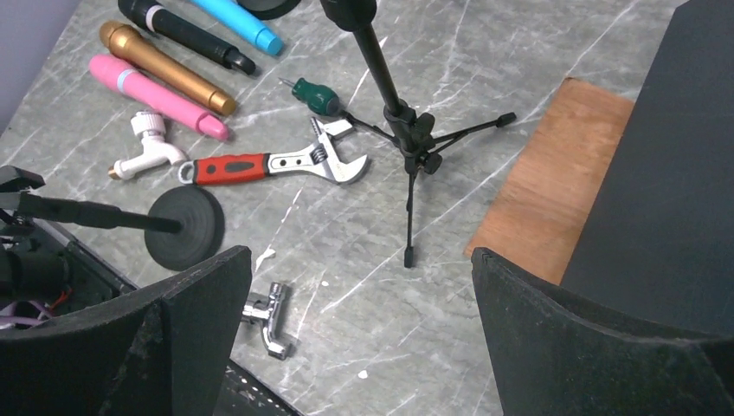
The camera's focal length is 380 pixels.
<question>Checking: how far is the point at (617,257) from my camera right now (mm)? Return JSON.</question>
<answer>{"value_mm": 299}</answer>
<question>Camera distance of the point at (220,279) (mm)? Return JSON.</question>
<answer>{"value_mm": 119}</answer>
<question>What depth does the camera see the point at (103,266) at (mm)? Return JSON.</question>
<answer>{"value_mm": 504}</answer>
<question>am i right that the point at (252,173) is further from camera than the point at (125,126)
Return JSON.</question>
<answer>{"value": false}</answer>
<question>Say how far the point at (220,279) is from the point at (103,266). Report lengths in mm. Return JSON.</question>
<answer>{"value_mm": 502}</answer>
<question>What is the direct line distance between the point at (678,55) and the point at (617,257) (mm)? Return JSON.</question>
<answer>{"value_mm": 197}</answer>
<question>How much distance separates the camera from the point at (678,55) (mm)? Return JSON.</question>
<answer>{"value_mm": 335}</answer>
